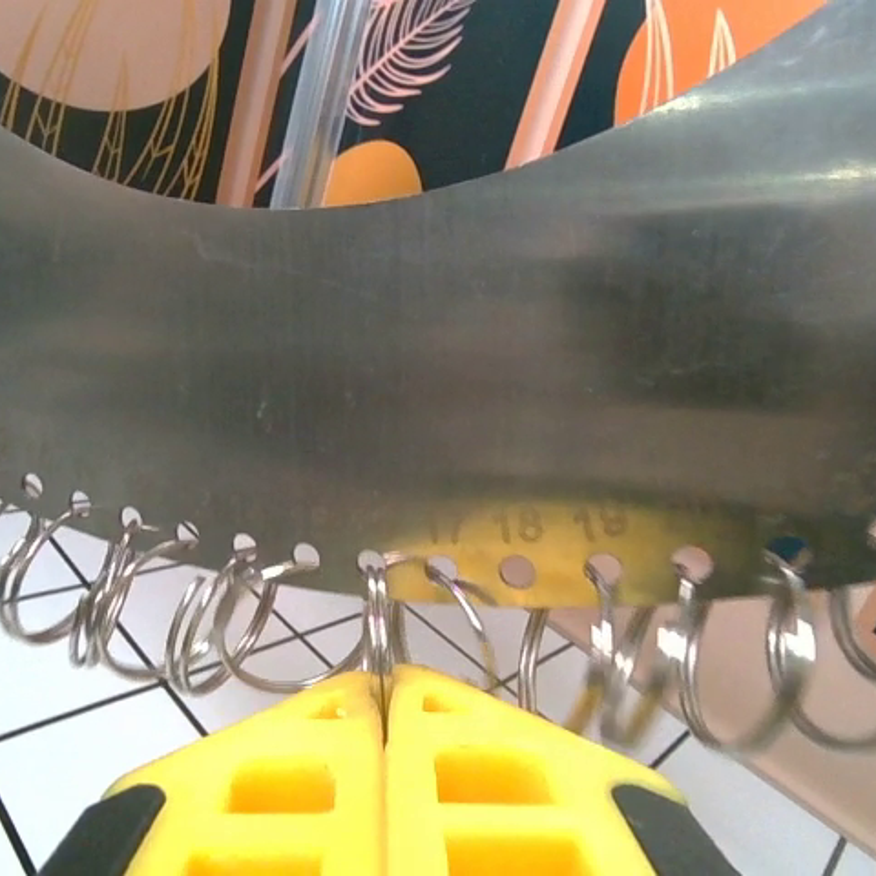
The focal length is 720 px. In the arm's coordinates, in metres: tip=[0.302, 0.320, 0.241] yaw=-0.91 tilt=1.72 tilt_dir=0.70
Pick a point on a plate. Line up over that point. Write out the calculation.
Plate: at (426, 347)
Spot straight below the gripper: (385, 711)
Gap right in the picture ≈ -0.007 m, after correcting for the viewing angle (in raw pixels, the point is right of the landing spot)
Gap up in the picture ≈ 0.008 m
Picture right, in the arm's axes = (cos(yaw), sin(yaw)) = (cos(-0.91), sin(-0.91)) = (0.614, -0.790)
Picture up, in the arm's axes = (-sin(yaw), cos(yaw)) = (0.790, 0.614)
Move = gap right × picture right + gap up × picture up = -0.007 × (0.614, -0.790) + 0.008 × (0.790, 0.614) = (0.002, 0.010) m
Goal = tip + move = (0.302, 0.320) + (0.002, 0.010) = (0.304, 0.330) m
Length of the move = √(0.002² + 0.010²) = 0.010 m
Lined up already (within 0.02 m)? 0.010 < 0.02, so yes
